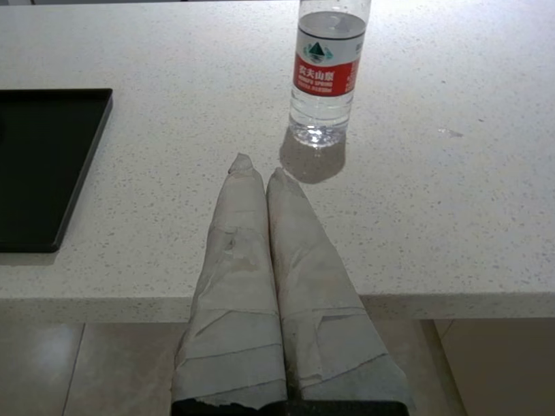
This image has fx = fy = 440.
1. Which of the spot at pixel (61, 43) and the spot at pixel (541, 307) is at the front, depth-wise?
spot at pixel (541, 307)
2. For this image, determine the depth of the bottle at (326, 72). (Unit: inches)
16.1
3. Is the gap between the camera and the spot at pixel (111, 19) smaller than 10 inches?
no
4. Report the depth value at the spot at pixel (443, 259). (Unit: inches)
14.7
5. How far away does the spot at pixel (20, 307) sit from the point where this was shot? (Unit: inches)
12.7
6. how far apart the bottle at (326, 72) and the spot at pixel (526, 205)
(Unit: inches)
8.7
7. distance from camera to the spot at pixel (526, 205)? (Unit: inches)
16.7
